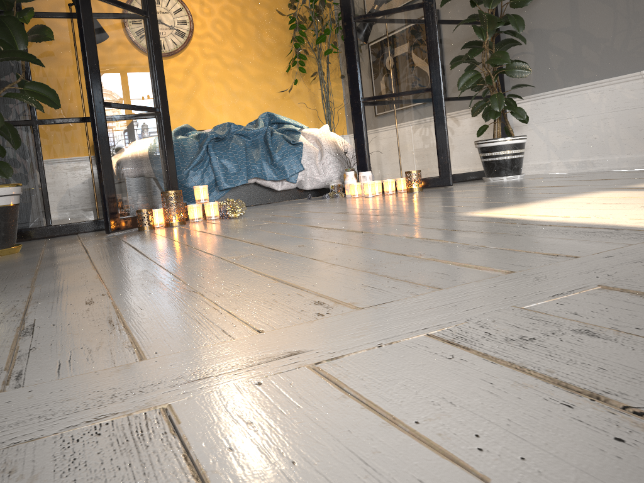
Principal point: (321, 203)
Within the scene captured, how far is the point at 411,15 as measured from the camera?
12.1 ft

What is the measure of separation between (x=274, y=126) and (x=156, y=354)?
4.02 meters

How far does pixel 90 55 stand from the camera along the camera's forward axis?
274cm

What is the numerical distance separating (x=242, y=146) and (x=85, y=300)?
297 cm

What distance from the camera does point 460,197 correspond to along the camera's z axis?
9.05 feet

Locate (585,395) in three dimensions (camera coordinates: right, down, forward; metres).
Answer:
(0.23, 0.16, 0.48)

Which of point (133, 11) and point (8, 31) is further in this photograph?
point (133, 11)

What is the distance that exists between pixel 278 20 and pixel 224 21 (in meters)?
0.65

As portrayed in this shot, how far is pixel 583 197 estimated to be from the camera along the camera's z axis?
2.12m

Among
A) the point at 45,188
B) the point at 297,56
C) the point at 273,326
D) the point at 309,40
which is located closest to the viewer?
the point at 273,326

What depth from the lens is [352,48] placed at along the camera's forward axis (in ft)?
12.6

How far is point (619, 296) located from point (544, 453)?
0.45 m

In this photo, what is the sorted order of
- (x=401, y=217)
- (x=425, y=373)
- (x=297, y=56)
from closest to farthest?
(x=425, y=373) < (x=401, y=217) < (x=297, y=56)

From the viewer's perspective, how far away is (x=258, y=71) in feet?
20.8

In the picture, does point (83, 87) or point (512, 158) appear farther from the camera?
point (512, 158)

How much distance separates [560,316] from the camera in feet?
2.31

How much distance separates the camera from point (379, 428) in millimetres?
454

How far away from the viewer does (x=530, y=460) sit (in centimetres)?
39

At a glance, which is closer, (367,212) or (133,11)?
(367,212)

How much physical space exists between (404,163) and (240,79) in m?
3.09

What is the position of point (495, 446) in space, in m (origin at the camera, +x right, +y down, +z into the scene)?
(0.13, 0.18, 0.41)

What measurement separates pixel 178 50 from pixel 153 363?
5.70 metres

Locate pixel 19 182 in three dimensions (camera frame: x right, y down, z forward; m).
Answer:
(-1.63, -0.11, 3.00)
